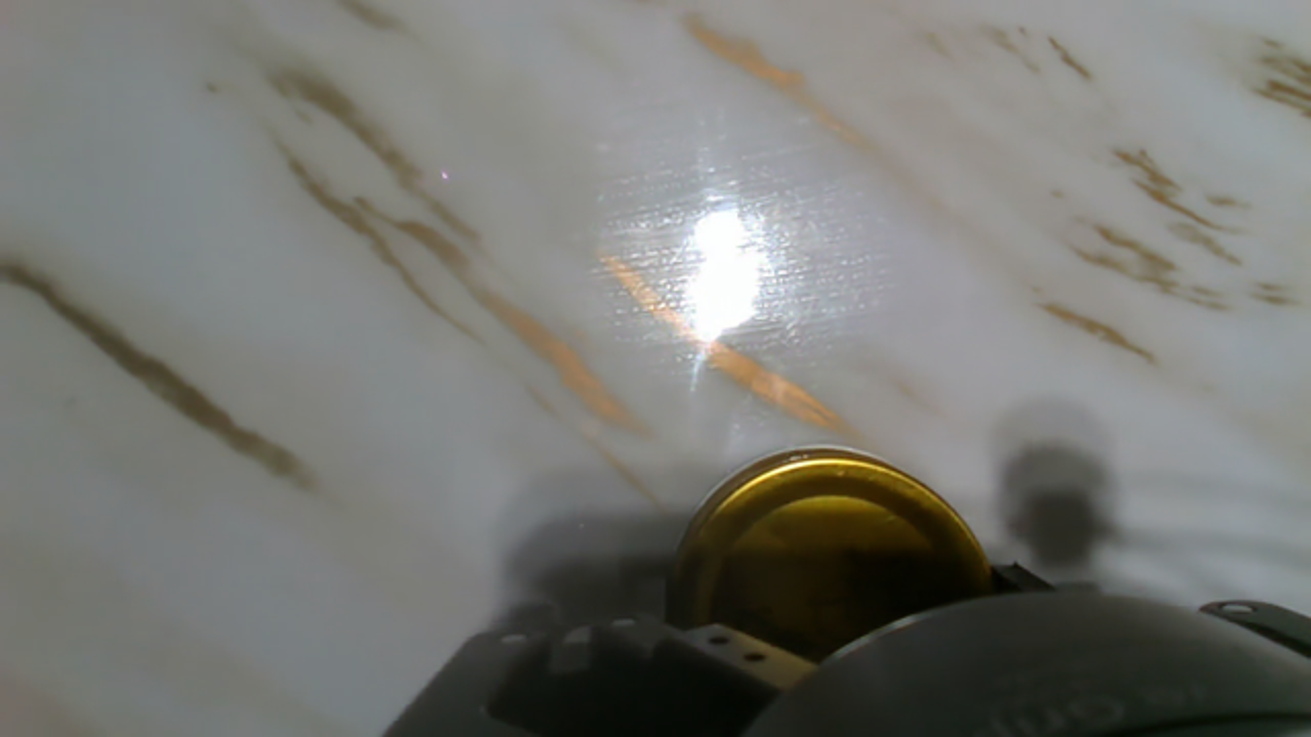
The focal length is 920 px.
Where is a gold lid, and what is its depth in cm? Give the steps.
Location: (826, 549)
Edges: (666, 608), (940, 499)
Apparent size = sqrt((940 - 666)^2 + (608 - 499)^2) = 295 px
True size: about 6.4 cm
Depth = focal length * true size / apparent size = 920 * 6.4 / 295 = 20.0 cm
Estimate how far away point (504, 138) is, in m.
0.21
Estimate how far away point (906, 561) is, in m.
0.20
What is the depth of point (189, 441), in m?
0.21
